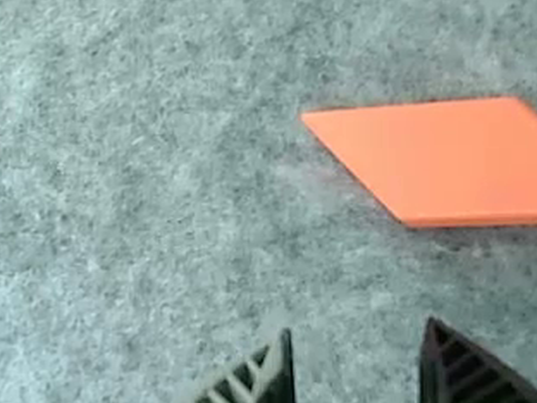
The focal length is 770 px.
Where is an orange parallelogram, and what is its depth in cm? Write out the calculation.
Position in the image: (475, 162)
Edge pixels: (471, 99), (476, 227)
Apparent span = sqrt((476 - 471)**2 + (227 - 99)**2) = 128 px
True span ~ 2.5 cm
Depth = focal length * true span / apparent span = 770 * 2.5 / 128 = 15.0 cm
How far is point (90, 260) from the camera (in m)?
0.183
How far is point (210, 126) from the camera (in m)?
0.179
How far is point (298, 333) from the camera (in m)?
0.163
